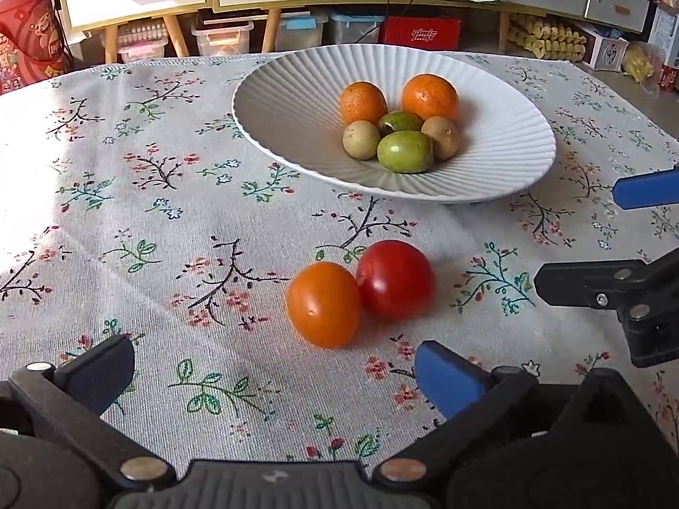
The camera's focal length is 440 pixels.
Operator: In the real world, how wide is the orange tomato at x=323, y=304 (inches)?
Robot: 1.3
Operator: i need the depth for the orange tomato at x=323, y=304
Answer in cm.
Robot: 17.8
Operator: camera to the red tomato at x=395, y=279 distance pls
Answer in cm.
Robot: 18.4
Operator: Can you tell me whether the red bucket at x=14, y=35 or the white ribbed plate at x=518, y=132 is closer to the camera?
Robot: white ribbed plate
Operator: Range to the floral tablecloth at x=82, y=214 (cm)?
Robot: 24.9
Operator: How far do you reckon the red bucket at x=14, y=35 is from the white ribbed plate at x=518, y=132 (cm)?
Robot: 118.0
